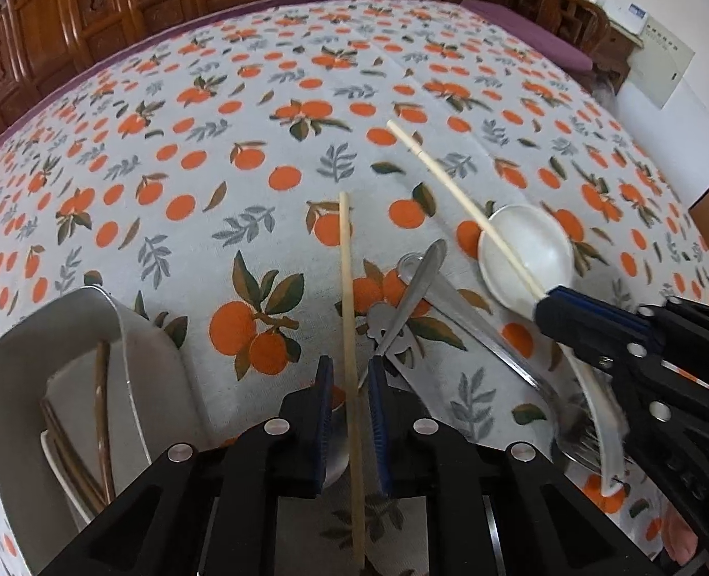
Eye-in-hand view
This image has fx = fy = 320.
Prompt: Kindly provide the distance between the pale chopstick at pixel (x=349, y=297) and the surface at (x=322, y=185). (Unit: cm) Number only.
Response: 7.5

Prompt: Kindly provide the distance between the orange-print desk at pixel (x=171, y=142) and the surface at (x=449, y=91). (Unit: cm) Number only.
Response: 24.6

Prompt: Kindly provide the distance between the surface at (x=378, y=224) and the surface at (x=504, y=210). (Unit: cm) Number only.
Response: 7.1

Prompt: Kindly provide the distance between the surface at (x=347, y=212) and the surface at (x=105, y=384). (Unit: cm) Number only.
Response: 16.8

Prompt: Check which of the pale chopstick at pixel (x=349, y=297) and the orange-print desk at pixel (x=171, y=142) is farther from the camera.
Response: orange-print desk

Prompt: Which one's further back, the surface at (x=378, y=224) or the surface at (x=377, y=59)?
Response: surface at (x=377, y=59)

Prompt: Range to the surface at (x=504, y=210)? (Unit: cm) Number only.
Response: 15.3

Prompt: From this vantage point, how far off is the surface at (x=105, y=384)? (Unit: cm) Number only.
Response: 12.6

